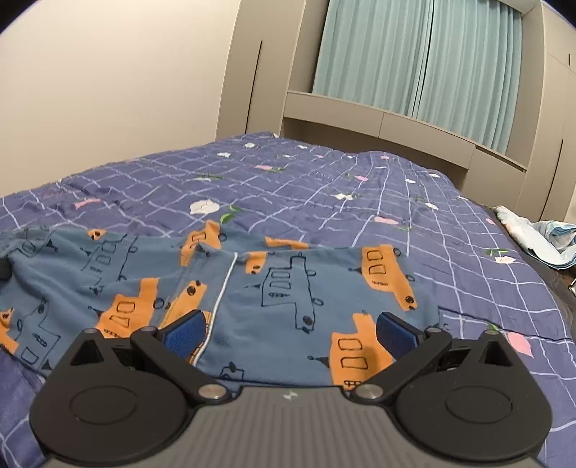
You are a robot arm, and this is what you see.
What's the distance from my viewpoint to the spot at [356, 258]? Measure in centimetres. Approx. 25.0 cm
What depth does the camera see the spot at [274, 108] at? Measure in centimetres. Approx. 173.4 cm
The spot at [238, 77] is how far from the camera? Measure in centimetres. Approx. 170.5 cm
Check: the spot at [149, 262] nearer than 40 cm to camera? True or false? True
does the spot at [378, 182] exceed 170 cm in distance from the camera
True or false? False
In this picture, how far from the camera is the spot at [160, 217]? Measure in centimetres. Approx. 32.2 cm
